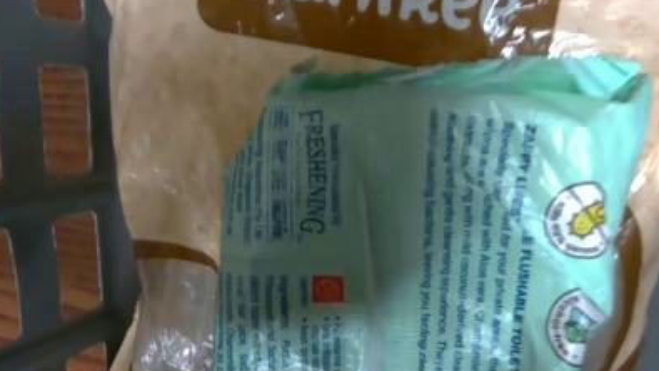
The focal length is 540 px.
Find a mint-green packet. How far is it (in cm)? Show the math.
Pixel: (429, 182)
Edges: (221, 277), (613, 293)
Apparent size = sqrt((613 - 221)**2 + (293 - 277)**2) = 392 px
Actual size ~ 6.7 cm
Depth = focal length * actual size / apparent size = 540 * 6.7 / 392 = 9.2 cm
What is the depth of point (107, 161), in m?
0.140
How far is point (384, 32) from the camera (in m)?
0.104
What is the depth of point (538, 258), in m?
0.087
